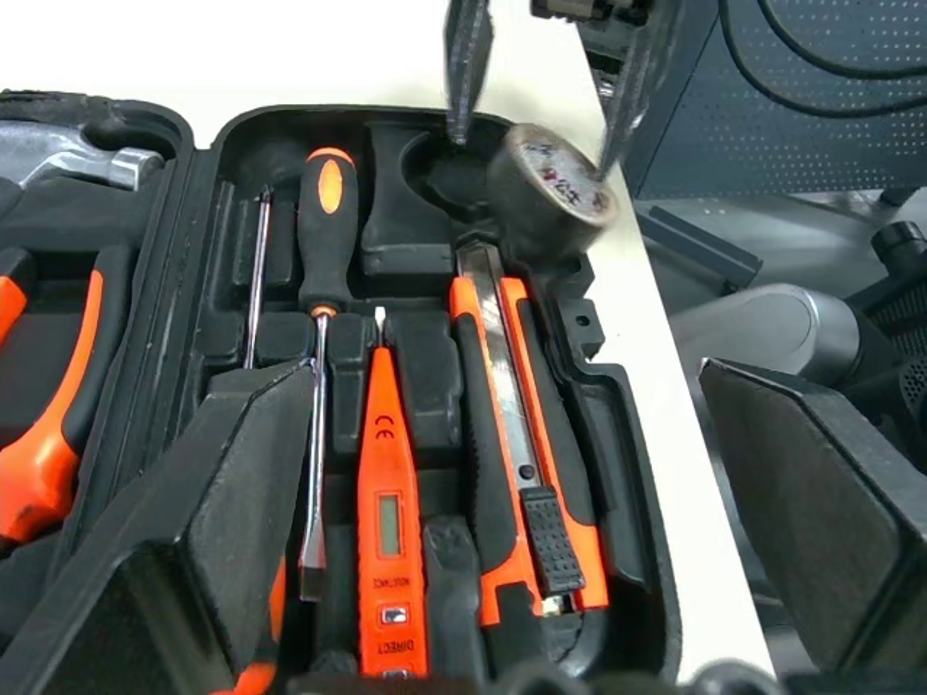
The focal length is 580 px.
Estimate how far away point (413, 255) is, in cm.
21.8
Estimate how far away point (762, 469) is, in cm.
8.4
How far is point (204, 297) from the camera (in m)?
0.193
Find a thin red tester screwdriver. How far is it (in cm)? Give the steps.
Position in the image: (390, 507)
Opposite edges: (357, 492), (417, 491)
Size in pixels = sqrt((417 - 357)**2 + (492 - 491)**2) = 60 px
True size ~ 1.7 cm
Distance from the camera = focal length * true size / size in pixels = 580 * 1.7 / 60 = 16.4 cm
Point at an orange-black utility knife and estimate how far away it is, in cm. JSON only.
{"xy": [512, 436], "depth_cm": 18.8}
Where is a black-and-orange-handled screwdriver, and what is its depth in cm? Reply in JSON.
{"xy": [322, 217], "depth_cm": 21.6}
